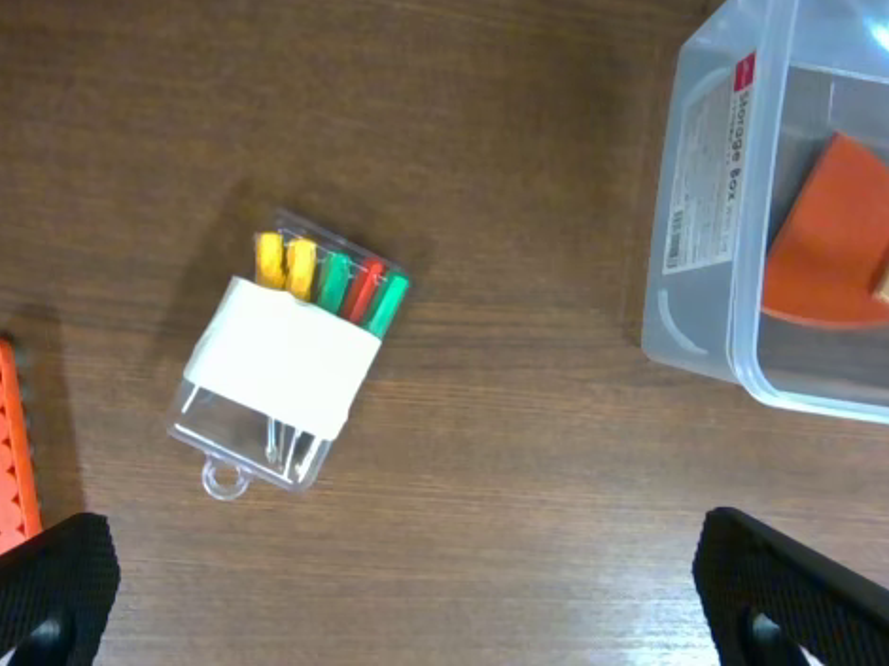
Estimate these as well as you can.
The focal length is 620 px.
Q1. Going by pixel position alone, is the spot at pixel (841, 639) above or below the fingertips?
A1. Below.

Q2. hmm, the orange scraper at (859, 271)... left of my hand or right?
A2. Right.

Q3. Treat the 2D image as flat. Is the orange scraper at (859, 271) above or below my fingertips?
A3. Above.

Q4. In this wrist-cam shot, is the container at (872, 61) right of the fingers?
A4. Yes.

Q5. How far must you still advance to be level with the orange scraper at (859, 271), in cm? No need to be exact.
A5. Approximately 22 centimeters.

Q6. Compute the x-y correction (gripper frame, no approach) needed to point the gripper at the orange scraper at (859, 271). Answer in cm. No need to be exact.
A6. Right: 23 centimeters and down: 4 centimeters.

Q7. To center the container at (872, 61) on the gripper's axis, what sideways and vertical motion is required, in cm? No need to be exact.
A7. Right: 23 centimeters and up: 6 centimeters.

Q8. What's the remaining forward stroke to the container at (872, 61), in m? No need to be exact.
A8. Approximately 0.26 meters.

